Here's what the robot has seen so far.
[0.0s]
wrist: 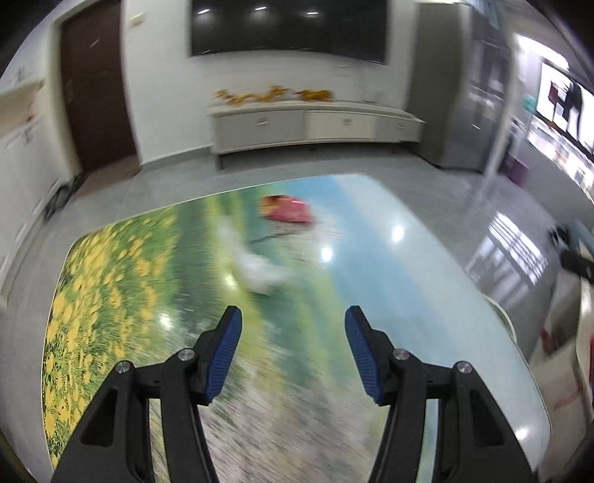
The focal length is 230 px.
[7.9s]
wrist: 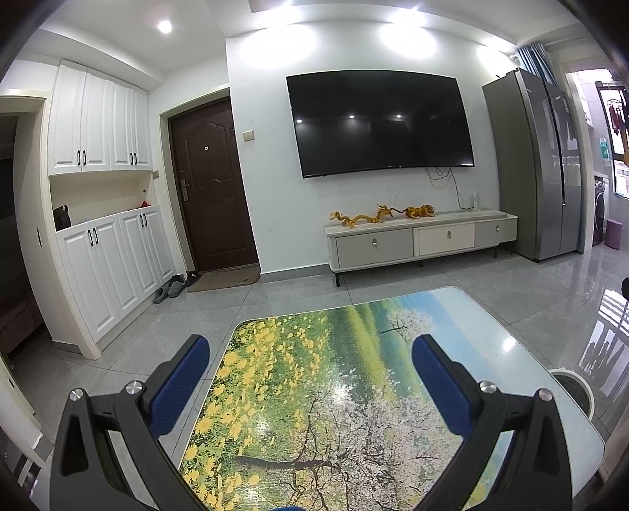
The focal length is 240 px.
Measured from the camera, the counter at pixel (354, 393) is 33 cm away.
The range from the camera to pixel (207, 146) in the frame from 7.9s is 228 cm.
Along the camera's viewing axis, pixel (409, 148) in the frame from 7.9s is 169 cm out.
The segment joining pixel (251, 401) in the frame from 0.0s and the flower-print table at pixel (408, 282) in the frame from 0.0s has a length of 21 cm.
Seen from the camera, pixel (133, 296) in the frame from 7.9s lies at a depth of 171 cm.
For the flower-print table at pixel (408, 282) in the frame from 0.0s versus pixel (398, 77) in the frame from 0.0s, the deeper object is pixel (398, 77) in the frame from 0.0s.
